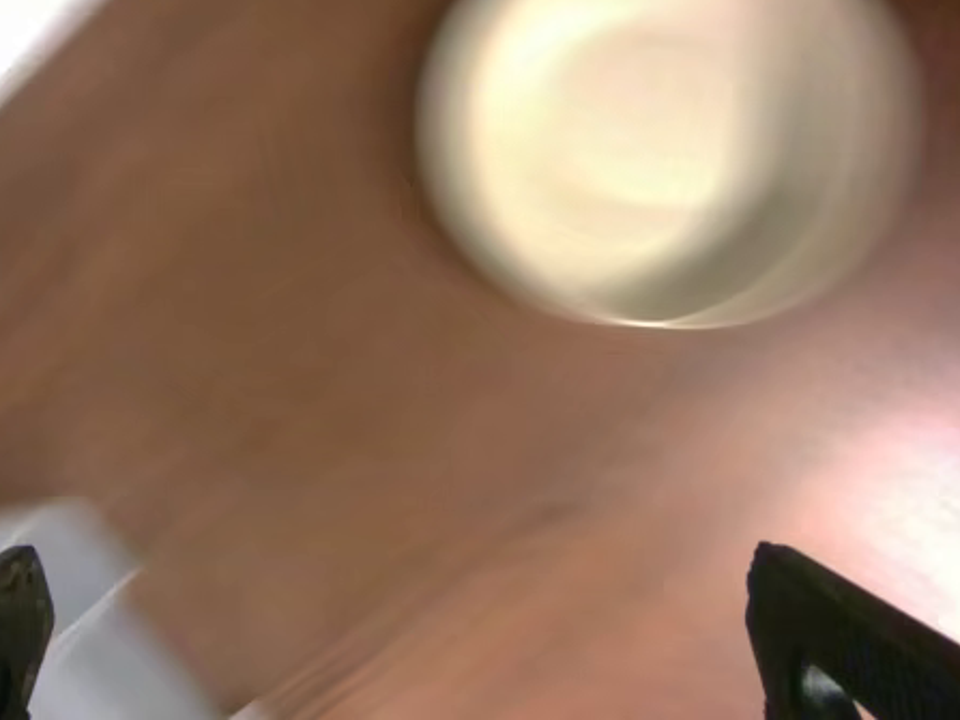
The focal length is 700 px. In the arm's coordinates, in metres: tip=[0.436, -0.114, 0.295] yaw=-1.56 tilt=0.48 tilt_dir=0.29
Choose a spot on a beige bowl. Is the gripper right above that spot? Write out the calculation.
Beige bowl: pixel (668, 121)
Where the gripper would land: (462, 407)
Gap right in the image ≈ 0.113 m
Gap up in the image ≈ 0.158 m
Image right, in the arm's axes = (cos(yaw), sin(yaw)) = (cos(-1.56), sin(-1.56)) = (0.011, -1.000)
Image up, in the arm's axes = (-sin(yaw), cos(yaw)) = (1.000, 0.011)
Move = gap right · image right + gap up · image up = 0.113 · (0.011, -1.000) + 0.158 · (1.000, 0.011) = (0.159, -0.111) m
Goal = tip + move = (0.436, -0.114) + (0.159, -0.111) = (0.595, -0.225) m
Length of the move = √(0.159² + (-0.111)²) = 0.194 m
Lined up (within 0.02 m)? 0.194 ≥ 0.02, so no
